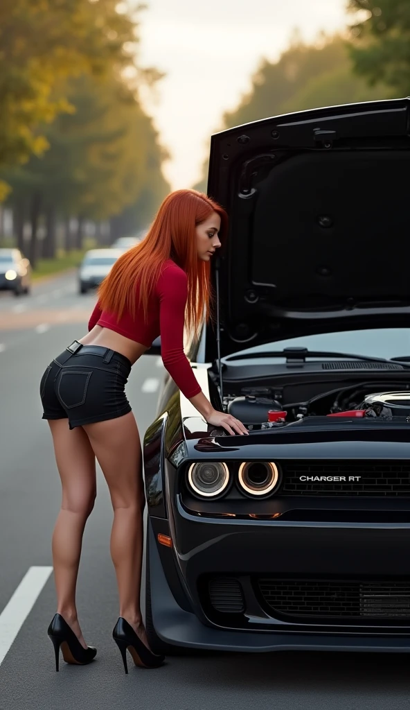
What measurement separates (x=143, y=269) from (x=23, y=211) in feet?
197

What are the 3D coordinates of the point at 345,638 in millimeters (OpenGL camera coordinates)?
(457, -922, -3867)

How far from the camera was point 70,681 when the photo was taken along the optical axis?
4.13 metres

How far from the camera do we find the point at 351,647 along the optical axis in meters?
3.82

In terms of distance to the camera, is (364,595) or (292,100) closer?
(364,595)

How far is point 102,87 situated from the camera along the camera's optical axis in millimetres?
59938

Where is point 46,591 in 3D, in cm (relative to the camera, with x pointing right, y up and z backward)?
(-71, -106, -532)

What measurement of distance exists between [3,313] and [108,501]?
21.5 meters

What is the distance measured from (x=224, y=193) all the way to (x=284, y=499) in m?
1.61

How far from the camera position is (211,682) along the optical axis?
13.4ft

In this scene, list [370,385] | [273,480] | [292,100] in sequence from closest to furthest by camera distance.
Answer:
[273,480] < [370,385] < [292,100]

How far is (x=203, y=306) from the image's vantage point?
439cm

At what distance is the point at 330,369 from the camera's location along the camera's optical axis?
532cm

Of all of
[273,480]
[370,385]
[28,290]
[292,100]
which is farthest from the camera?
[292,100]

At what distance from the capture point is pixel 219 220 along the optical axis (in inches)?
168

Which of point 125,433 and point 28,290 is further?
point 28,290

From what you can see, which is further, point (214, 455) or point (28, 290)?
point (28, 290)

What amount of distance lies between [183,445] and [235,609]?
57 centimetres

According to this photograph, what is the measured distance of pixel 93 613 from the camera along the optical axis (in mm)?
4984

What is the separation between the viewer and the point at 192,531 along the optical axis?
3.81 meters

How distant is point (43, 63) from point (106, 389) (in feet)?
117

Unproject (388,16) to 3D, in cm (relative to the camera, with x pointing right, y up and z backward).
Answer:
(356, 657, -2308)

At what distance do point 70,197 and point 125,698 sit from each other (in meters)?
55.9
